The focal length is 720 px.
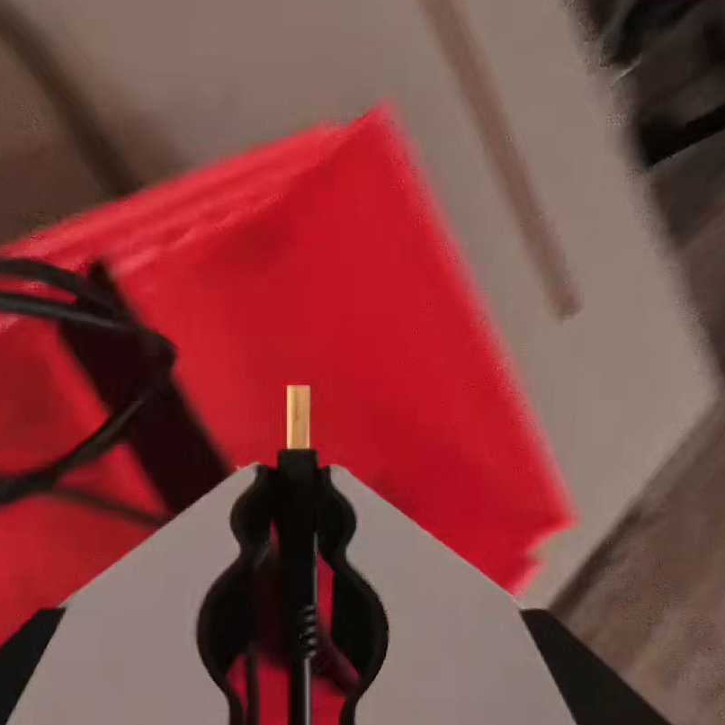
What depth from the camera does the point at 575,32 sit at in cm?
66.9

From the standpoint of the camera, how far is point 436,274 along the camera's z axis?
0.353m

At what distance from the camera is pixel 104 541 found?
0.999ft

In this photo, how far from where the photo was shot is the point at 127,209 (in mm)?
247

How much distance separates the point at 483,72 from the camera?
57.7 centimetres

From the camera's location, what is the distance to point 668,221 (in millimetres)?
2281

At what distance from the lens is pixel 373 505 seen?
0.384 ft
